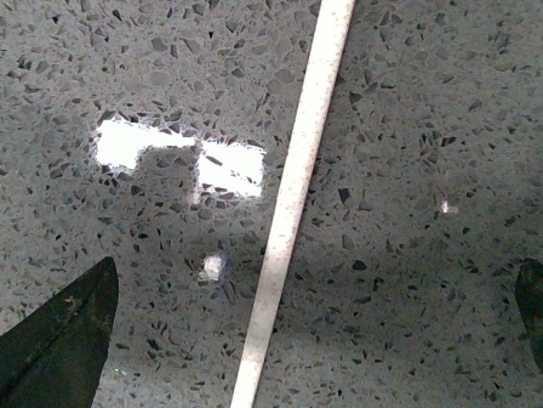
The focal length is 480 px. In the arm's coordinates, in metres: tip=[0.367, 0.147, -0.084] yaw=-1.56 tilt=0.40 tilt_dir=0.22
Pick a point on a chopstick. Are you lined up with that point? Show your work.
Chopstick: pixel (304, 157)
Where the gripper would land: (306, 255)
Offset right in the image: about -0.001 m
Offset up in the image: about 0.023 m
Image right, in the arm's axes = (cos(yaw), sin(yaw)) = (cos(-1.56), sin(-1.56)) = (0.011, -1.000)
Image up, in the arm's axes = (-sin(yaw), cos(yaw)) = (1.000, 0.011)
Move = offset right * image right + offset up * image up = -0.001 * (0.011, -1.000) + 0.023 * (1.000, 0.011) = (0.023, 0.001) m
Goal = tip + move = (0.367, 0.147) + (0.023, 0.001) = (0.390, 0.148) m
Length of the move = sqrt(0.023^2 + 0.001^2) = 0.023 m
Lined up (within 0.02 m)? 0.023 >= 0.02, so no
